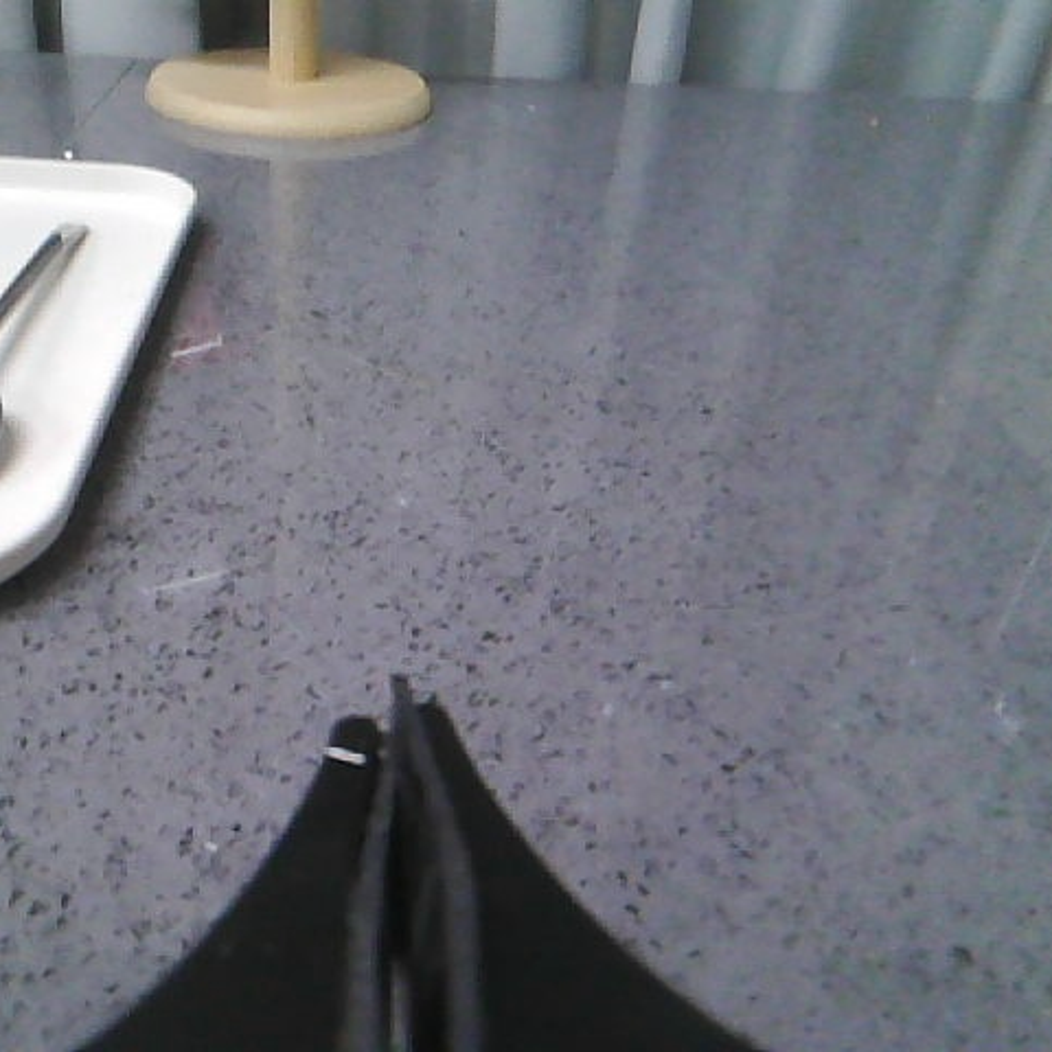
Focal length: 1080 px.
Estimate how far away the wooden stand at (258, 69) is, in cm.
58.3
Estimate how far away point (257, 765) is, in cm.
18.9
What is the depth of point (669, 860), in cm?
17.7
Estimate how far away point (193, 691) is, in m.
0.203
